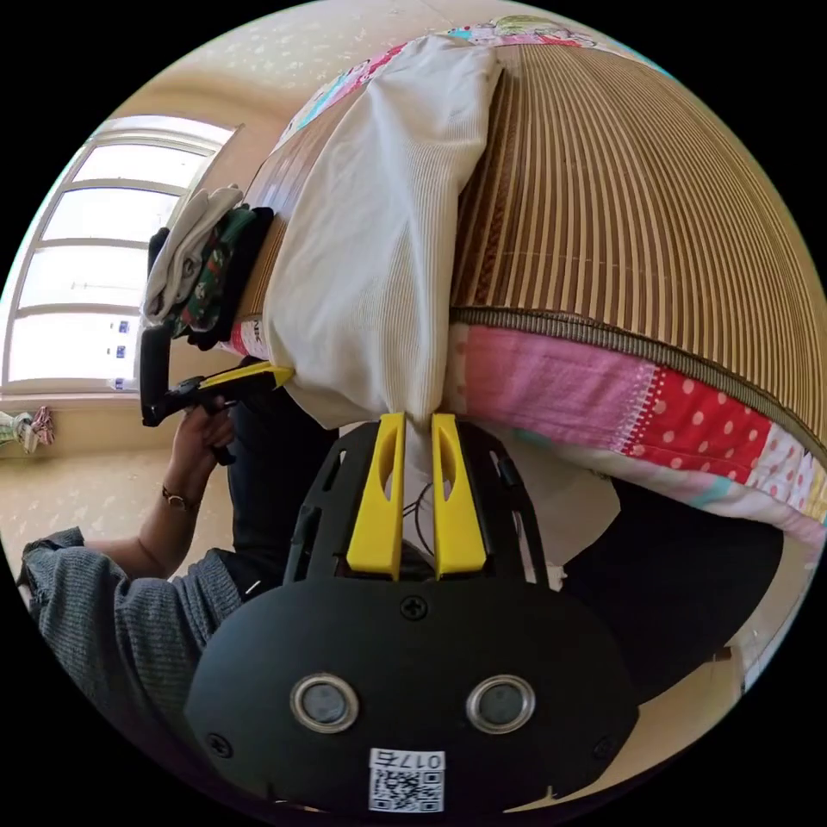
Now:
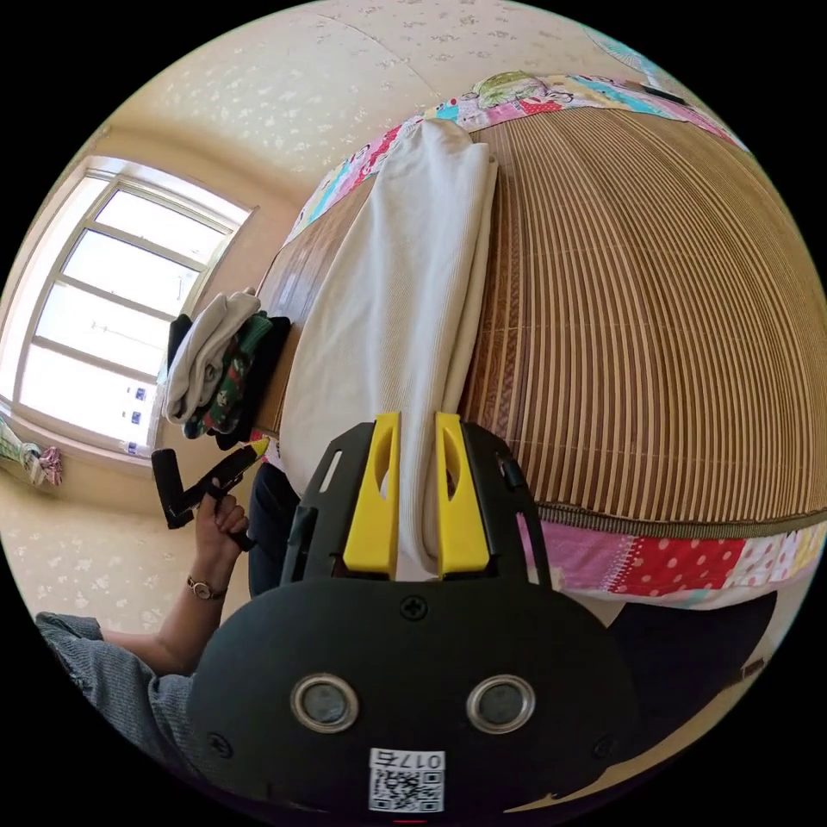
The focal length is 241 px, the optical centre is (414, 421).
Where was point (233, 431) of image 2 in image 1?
[212, 328]
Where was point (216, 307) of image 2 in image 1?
[196, 203]
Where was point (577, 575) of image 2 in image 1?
[585, 422]
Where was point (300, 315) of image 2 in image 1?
[283, 206]
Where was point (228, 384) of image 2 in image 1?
[207, 276]
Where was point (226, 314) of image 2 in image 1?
[207, 209]
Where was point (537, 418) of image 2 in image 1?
[531, 232]
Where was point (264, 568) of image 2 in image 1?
[240, 459]
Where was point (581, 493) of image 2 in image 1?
[587, 303]
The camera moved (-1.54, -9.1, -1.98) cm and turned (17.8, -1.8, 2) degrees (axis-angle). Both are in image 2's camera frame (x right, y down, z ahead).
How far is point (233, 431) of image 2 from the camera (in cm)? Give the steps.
Match in image 1: (212, 328)
Lens distortion: too large to triangulate
Depth by eye ≈ 54.7 cm
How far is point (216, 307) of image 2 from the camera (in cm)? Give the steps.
Match in image 1: (196, 203)
Lens distortion: too large to triangulate
Depth by eye ≈ 40.8 cm
